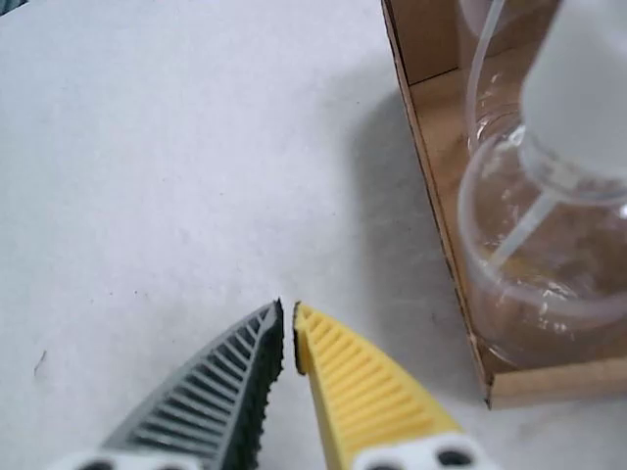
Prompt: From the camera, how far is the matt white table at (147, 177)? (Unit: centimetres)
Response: 24.9 centimetres.

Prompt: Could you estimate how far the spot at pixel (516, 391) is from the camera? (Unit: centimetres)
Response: 10.8 centimetres.

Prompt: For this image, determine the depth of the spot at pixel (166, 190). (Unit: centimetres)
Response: 24.1 centimetres.

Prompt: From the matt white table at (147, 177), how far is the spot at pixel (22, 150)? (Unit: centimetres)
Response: 11.5 centimetres.

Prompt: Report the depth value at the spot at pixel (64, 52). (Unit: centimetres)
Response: 33.1 centimetres.

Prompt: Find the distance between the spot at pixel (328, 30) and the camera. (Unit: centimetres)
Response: 25.3 centimetres.

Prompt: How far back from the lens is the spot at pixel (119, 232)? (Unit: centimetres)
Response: 23.9 centimetres.

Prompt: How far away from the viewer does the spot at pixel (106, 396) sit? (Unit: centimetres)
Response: 20.1 centimetres.

